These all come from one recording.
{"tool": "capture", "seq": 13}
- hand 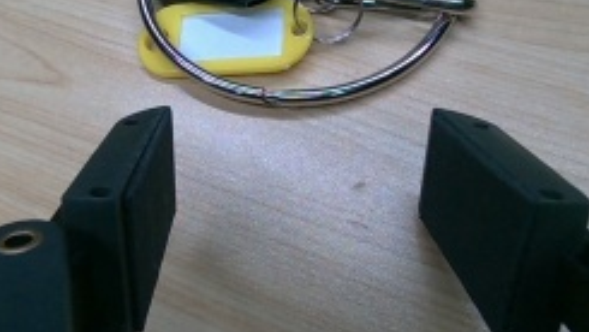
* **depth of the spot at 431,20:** 13.7 cm
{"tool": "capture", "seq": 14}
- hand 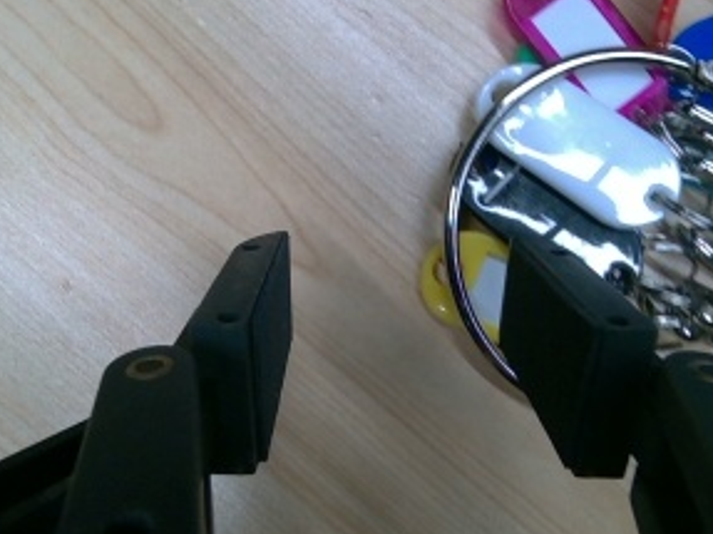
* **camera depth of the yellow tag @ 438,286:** 12.3 cm
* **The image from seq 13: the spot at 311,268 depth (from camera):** 11.1 cm
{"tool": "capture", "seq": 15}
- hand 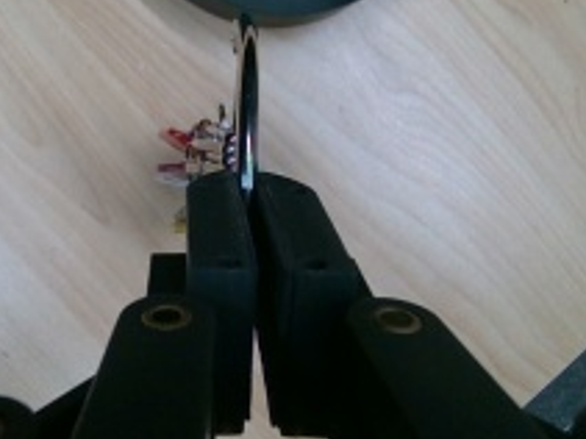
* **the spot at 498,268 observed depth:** 34.7 cm
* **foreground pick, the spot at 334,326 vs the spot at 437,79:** the spot at 334,326
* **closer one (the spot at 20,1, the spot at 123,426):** the spot at 123,426
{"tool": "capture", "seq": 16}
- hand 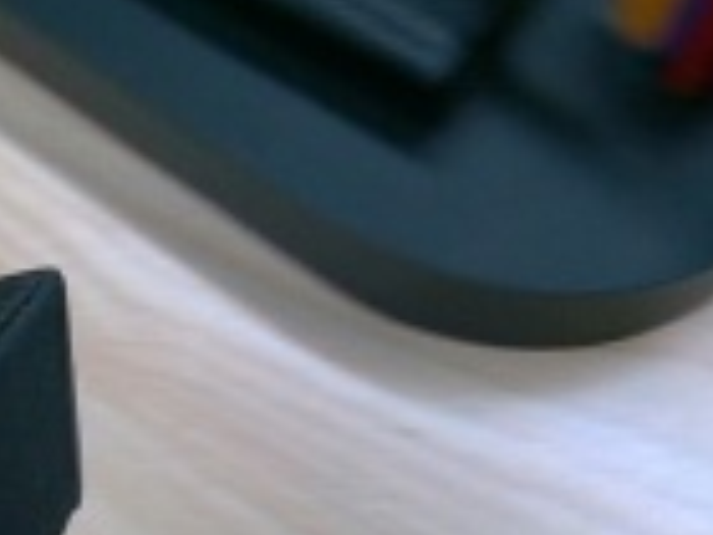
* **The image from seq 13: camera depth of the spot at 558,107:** 12.4 cm
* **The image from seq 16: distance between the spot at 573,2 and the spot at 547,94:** 2.8 cm
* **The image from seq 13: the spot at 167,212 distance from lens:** 9.3 cm
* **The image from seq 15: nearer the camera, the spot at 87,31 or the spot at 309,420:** the spot at 309,420
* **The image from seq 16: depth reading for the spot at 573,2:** 27.1 cm
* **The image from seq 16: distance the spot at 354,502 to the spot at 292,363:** 3.2 cm
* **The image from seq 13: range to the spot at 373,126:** 12.5 cm
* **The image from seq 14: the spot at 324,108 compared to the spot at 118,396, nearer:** the spot at 118,396
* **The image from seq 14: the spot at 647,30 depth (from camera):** 13.2 cm
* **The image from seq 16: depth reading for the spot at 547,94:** 25.9 cm
